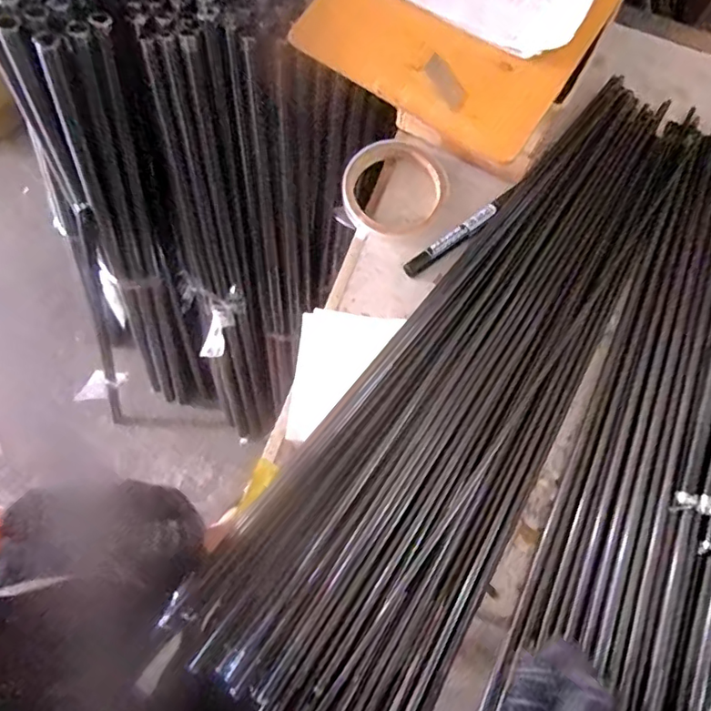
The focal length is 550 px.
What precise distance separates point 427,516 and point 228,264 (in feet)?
1.988

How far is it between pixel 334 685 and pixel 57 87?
66.6cm

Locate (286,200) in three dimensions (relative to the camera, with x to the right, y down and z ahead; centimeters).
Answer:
(-10.1, -23.1, 83.4)

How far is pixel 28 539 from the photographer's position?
34.8cm

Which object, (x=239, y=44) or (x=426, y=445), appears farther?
(x=239, y=44)

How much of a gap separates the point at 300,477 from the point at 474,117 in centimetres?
30.4

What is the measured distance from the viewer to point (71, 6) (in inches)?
23.81

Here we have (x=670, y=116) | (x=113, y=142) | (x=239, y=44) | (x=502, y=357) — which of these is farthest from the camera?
(x=113, y=142)

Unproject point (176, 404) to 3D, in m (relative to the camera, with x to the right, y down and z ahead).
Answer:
(-0.404, 0.116, 1.275)

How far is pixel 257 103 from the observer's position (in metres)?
0.716

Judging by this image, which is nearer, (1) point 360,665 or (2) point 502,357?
(1) point 360,665

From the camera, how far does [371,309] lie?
0.483 metres

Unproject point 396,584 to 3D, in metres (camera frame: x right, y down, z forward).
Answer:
(0.033, 0.174, 0.414)

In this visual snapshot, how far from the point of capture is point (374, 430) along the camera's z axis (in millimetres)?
444

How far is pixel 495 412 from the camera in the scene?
449 mm

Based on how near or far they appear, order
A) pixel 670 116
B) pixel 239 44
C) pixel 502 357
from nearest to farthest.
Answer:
pixel 502 357
pixel 670 116
pixel 239 44

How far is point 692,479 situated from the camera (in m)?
0.408

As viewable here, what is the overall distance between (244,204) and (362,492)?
1.802ft

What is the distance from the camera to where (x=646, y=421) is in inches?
17.22

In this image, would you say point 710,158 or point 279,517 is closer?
point 279,517

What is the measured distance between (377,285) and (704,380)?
0.280 meters

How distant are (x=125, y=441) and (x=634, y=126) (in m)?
1.186

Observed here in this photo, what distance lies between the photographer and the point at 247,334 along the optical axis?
0.995 m
